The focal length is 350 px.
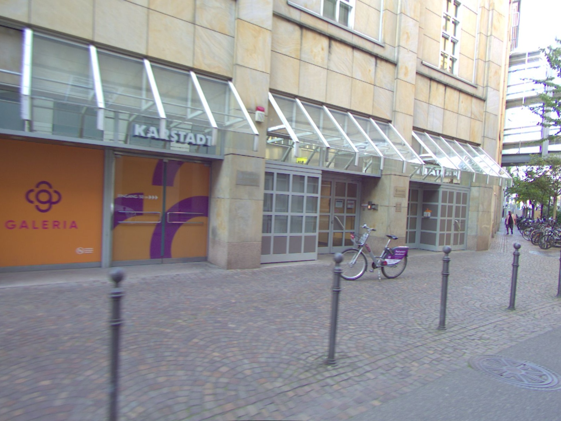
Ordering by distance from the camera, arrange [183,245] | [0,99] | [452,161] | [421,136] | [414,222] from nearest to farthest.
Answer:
1. [0,99]
2. [183,245]
3. [421,136]
4. [452,161]
5. [414,222]

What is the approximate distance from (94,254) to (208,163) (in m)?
3.05

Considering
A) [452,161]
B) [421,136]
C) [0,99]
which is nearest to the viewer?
[0,99]

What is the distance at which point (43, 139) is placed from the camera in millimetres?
6080

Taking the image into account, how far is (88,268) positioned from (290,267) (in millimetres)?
4218

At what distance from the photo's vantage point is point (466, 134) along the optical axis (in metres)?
12.9

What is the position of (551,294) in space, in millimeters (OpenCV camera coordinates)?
(5366, 1593, 7043)

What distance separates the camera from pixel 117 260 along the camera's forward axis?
6.98 meters

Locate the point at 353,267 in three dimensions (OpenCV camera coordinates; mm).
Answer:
(1533, 1139, 7301)

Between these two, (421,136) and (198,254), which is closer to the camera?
(198,254)

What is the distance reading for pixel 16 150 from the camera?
19.4ft

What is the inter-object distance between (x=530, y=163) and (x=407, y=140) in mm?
15895

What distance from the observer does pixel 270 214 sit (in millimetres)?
8286

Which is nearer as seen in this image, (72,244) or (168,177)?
(72,244)

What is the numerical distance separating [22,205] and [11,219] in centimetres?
28

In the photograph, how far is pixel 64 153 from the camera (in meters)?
6.30

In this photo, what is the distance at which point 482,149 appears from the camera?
13157 mm

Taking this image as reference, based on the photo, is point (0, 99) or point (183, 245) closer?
point (0, 99)

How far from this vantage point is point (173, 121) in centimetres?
551

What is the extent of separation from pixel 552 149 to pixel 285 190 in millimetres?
23551

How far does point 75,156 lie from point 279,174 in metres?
4.43

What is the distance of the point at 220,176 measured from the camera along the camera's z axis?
7404 millimetres

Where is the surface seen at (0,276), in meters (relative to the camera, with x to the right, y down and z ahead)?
(-4.79, 1.09, 5.72)
